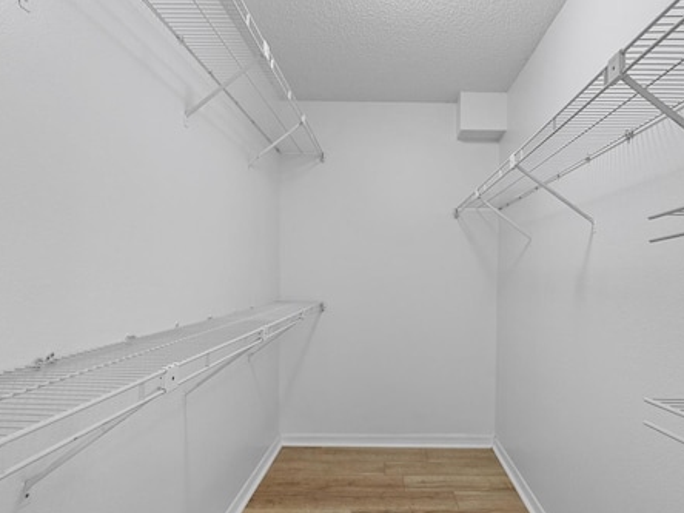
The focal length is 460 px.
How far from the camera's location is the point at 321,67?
268 centimetres

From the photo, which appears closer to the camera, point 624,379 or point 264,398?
point 624,379

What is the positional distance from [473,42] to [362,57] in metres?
0.59

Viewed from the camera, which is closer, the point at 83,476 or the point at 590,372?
the point at 83,476

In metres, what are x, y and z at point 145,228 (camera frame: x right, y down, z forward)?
(-0.59, -0.08, 1.50)

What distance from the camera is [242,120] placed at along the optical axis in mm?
2384

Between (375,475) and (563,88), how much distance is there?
2.25m

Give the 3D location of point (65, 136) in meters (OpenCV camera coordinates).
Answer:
(-0.63, -0.28, 1.17)

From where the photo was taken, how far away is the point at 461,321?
3043 millimetres

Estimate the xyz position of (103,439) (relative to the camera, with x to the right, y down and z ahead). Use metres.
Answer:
(-0.61, 0.48, 1.26)

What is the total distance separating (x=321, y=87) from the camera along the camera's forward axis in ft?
9.71

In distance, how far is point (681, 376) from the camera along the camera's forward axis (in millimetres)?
1055

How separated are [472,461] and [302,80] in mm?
2578

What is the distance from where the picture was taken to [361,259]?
314 cm

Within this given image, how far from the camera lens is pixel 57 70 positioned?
1.14m

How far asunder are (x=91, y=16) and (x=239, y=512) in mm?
2125

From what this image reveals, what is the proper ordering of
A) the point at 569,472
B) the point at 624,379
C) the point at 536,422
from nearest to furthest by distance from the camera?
the point at 624,379 < the point at 569,472 < the point at 536,422

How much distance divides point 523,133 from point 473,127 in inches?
18.2

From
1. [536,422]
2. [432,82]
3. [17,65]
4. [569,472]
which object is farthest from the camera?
[432,82]

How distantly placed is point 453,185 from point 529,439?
1.67m

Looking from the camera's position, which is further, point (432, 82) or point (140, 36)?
point (432, 82)

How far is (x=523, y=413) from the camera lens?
240 cm

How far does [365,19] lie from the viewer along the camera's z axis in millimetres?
2155
